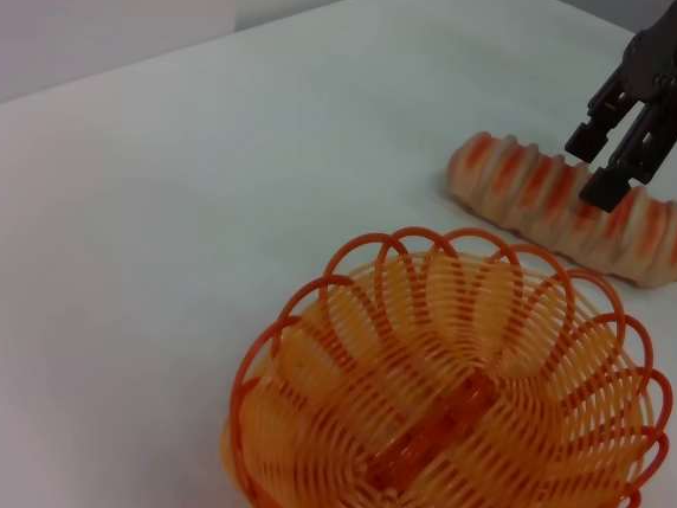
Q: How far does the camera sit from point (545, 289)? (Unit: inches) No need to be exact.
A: Somewhere near 12 inches.
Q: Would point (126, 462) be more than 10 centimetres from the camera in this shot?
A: yes
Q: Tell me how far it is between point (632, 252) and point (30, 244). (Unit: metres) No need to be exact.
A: Straight line: 0.29 metres.
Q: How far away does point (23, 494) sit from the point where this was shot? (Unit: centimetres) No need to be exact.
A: 23 centimetres.
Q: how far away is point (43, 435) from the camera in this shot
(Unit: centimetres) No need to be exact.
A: Point (43, 435) sits about 25 centimetres away.
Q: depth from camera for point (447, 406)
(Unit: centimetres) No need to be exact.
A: Point (447, 406) sits about 28 centimetres away.
